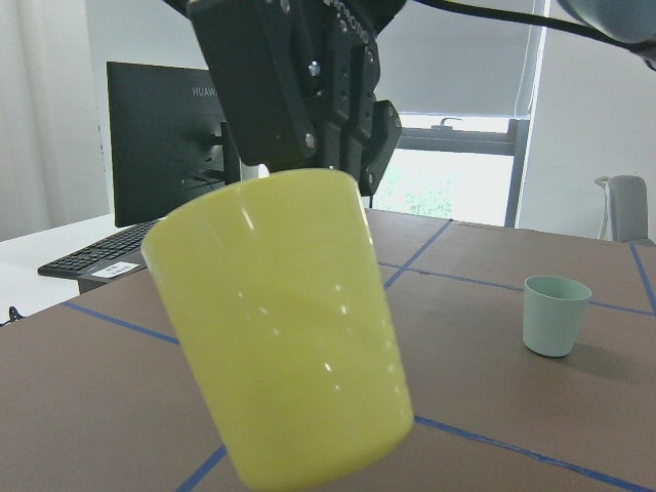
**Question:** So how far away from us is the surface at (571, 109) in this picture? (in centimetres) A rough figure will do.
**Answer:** It's roughly 202 centimetres from the lens.

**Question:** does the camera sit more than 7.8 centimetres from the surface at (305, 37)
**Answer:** Yep.

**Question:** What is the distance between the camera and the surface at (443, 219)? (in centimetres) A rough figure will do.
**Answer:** Estimated at 119 centimetres.

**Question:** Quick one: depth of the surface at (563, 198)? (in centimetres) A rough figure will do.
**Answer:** Around 212 centimetres.

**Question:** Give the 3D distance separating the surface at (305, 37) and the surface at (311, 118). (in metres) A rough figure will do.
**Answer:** Roughly 0.03 metres in a straight line.

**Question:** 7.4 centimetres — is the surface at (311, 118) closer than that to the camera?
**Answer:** Nope.

